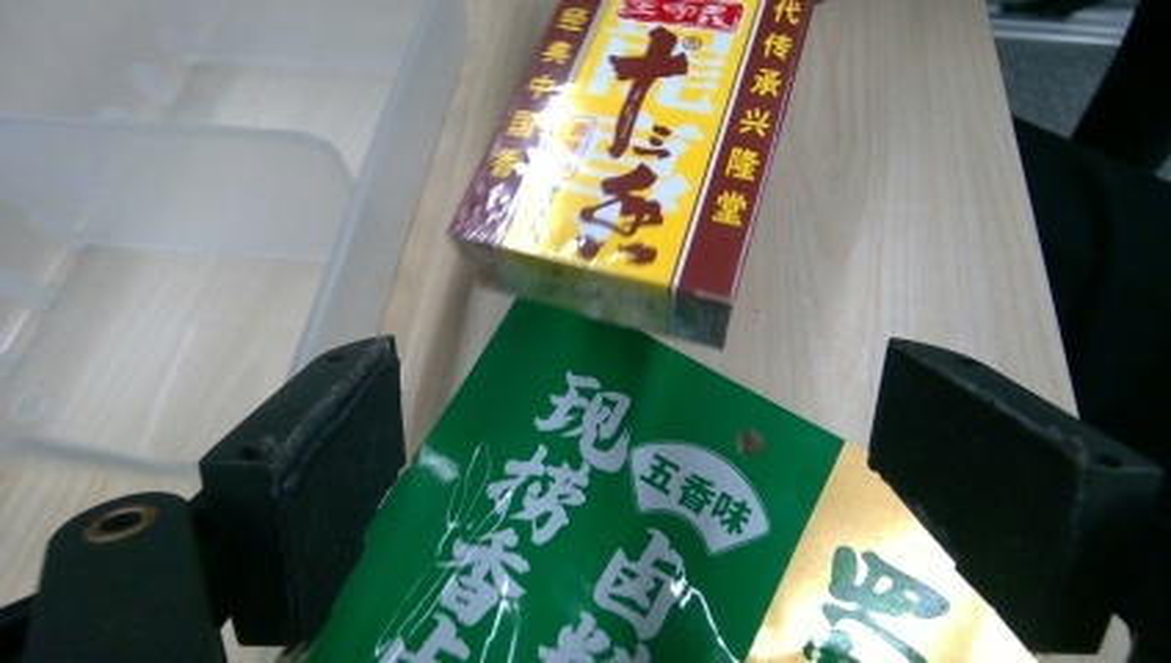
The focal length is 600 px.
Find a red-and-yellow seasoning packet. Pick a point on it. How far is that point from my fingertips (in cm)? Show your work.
Where the fingertips would meet: at (636, 371), depth ≈ 11.4 cm
Red-and-yellow seasoning packet: at (608, 214), depth ≈ 11.7 cm
Forward = object depth - fingertip depth = 11.7 - 11.4 = 0.3 cm
Right of the fingertips ≈ -0.5 cm
Down from the fingertips ≈ -3.1 cm
Total distance = √(forward² + right² + down²) = √(0.3² + (-0.5)² + (-3.1)²) = 3.2 cm
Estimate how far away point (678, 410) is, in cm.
17.4
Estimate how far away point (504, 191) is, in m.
0.123
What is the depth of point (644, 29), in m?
0.134
